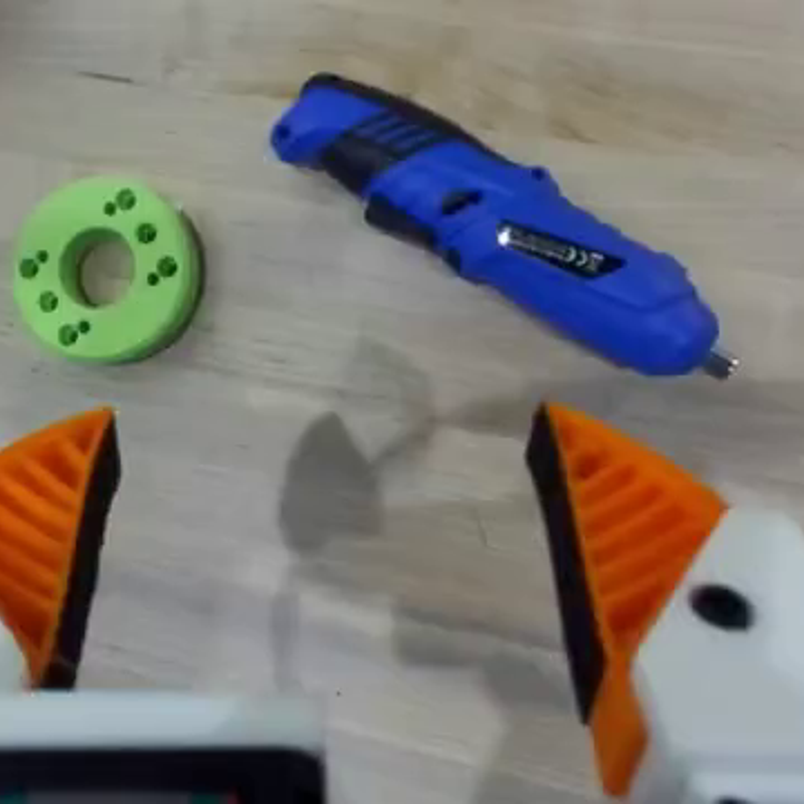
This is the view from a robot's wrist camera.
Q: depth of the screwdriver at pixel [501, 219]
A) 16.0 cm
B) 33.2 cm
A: B)
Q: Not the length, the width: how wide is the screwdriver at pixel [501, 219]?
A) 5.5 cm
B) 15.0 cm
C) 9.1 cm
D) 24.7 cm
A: A)
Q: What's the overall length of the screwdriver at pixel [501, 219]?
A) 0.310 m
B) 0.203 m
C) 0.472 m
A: B)
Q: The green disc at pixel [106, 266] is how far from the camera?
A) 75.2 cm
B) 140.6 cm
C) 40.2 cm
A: C)
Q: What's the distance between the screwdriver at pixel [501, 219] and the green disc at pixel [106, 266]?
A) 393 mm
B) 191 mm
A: B)
